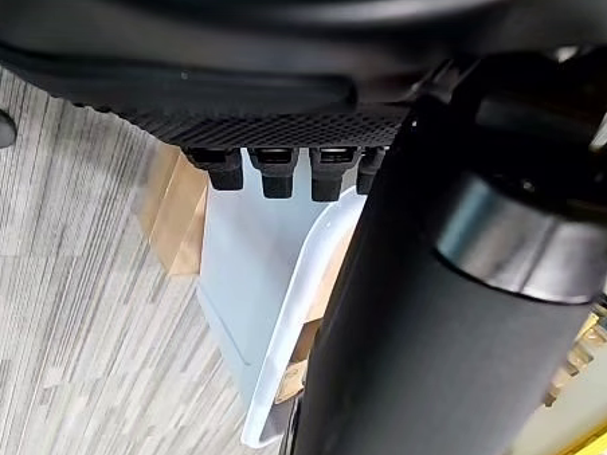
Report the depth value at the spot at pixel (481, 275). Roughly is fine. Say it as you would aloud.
Five centimetres
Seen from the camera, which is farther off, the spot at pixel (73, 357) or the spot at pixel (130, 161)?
The spot at pixel (73, 357)
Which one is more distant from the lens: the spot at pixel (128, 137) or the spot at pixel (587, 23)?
The spot at pixel (128, 137)
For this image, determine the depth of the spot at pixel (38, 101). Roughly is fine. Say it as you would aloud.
Fifty-nine centimetres
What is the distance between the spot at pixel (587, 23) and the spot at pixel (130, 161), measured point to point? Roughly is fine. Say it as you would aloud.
Seventy-seven centimetres
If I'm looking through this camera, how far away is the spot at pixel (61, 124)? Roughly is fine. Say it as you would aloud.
Sixty-three centimetres
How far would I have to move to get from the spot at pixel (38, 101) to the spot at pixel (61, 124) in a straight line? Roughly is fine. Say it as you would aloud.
Five centimetres
